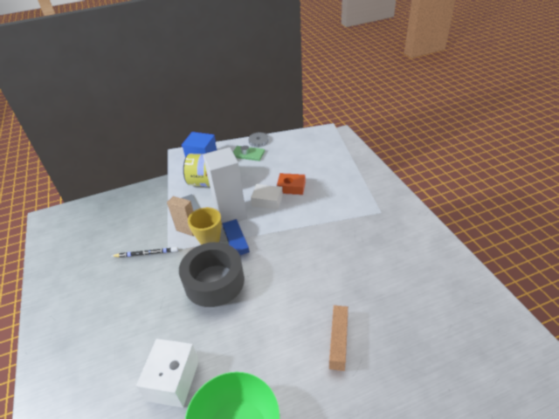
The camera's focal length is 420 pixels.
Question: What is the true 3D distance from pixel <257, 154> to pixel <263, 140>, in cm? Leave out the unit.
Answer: 5.5

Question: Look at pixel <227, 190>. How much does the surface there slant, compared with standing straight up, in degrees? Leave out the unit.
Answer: 0

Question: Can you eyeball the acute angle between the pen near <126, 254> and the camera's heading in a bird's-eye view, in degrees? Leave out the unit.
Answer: 88

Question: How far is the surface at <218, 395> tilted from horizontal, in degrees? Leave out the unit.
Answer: 57

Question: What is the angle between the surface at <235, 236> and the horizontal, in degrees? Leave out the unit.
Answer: 0

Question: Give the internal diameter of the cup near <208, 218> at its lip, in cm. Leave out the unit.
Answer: 5.7

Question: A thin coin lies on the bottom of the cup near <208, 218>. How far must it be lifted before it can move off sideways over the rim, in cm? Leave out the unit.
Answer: 5.5

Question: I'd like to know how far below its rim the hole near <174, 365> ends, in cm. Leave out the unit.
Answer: 2.2

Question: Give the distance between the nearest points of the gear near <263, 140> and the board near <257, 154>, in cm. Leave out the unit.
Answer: 1.2

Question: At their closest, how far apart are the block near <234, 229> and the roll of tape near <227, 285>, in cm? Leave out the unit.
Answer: 0.8

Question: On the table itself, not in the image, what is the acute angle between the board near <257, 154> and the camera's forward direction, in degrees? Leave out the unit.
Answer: 70

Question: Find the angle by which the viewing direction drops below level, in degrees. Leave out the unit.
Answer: 43

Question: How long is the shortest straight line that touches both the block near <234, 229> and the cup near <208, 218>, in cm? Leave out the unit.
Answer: 0.8

